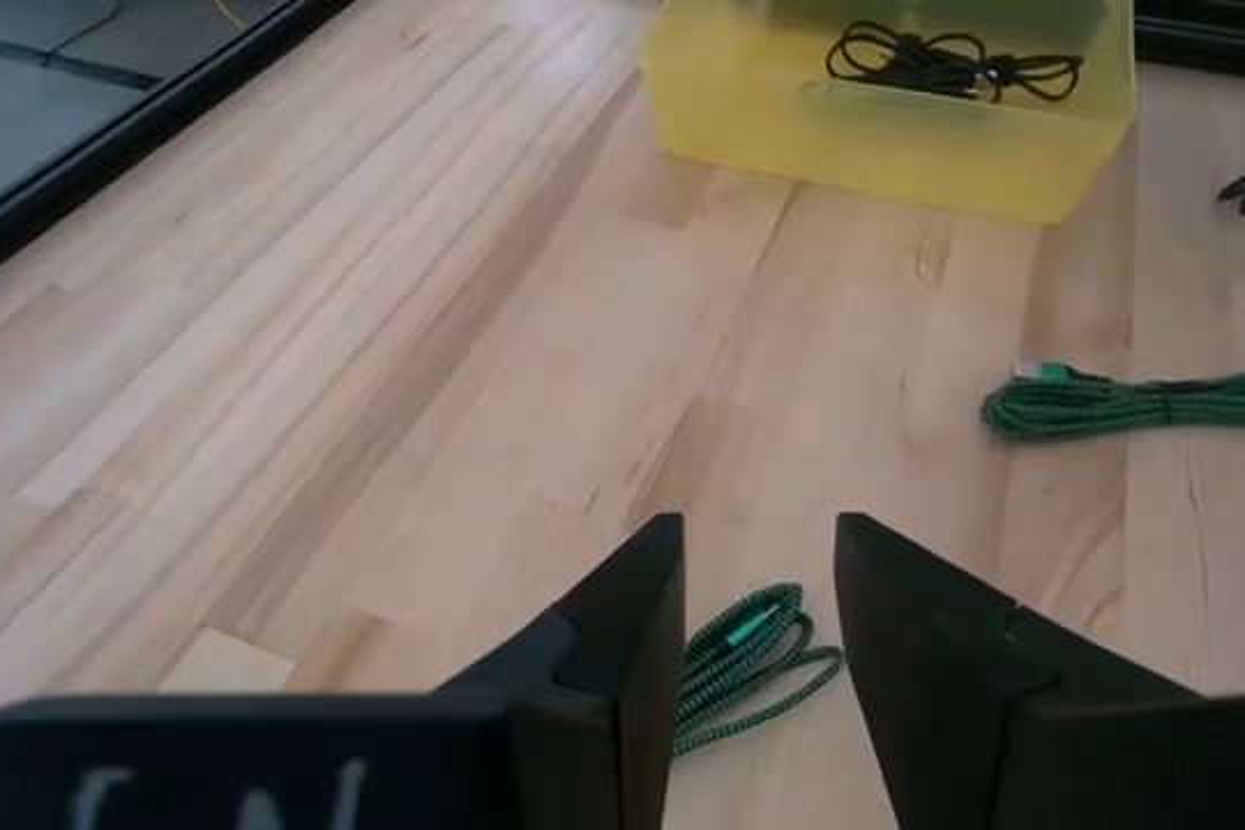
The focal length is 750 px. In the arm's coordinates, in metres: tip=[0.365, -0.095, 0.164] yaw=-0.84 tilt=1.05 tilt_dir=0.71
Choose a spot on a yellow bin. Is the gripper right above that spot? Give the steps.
Yellow bin: pixel (1001, 160)
Going straight down, the gripper lands at: (715, 822)
Offset right in the image ≈ 0.150 m
Offset up in the image ≈ 0.296 m
Image right, in the arm's axes = (cos(yaw), sin(yaw)) = (cos(-0.84), sin(-0.84)) = (0.667, -0.745)
Image up, in the arm's axes = (-sin(yaw), cos(yaw)) = (0.745, 0.667)
Move = offset right * image right + offset up * image up = 0.150 * (0.667, -0.745) + 0.296 * (0.745, 0.667) = (0.321, 0.086) m
Target = tip + move = (0.365, -0.095) + (0.321, 0.086) = (0.686, -0.009) m
Length of the move = sqrt(0.321^2 + 0.086^2) = 0.332 m
Lined up (within 0.02 m)? 0.332 >= 0.02, so no
